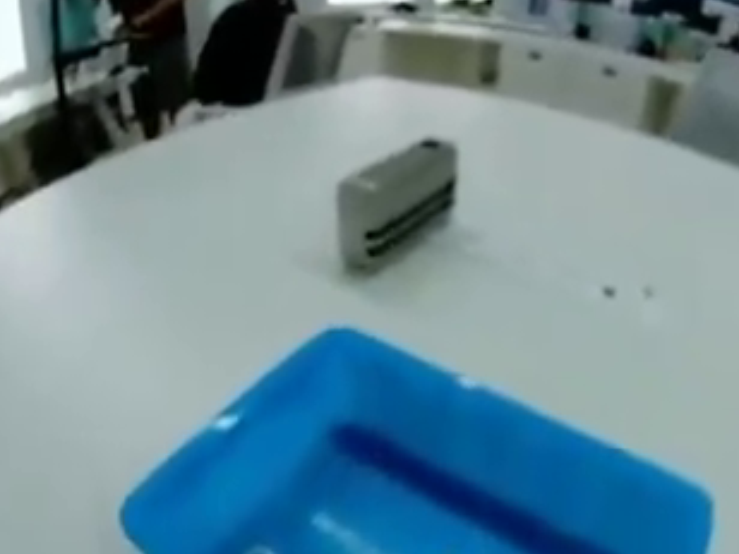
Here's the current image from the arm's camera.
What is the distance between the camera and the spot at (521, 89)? Roughly 94.4 inches.
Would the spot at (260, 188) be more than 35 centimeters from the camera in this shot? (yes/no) Yes.
